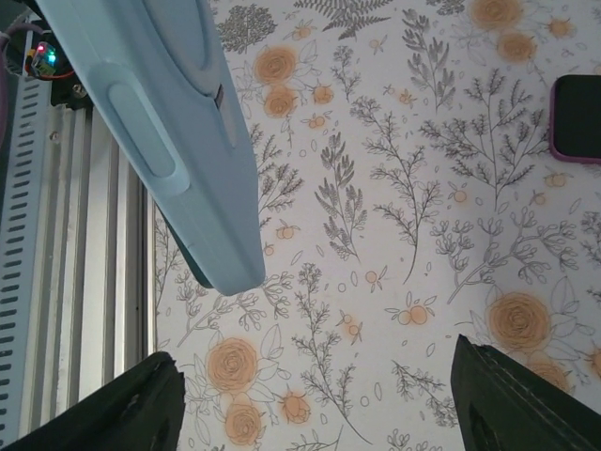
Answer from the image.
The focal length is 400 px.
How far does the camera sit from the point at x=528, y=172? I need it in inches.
11.4
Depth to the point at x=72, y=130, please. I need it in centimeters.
39.7
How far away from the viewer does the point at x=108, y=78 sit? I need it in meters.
0.070
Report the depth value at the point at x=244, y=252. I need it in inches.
3.9
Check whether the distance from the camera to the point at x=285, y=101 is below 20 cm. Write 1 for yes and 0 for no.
0
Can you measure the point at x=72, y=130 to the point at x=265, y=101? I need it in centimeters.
19.4
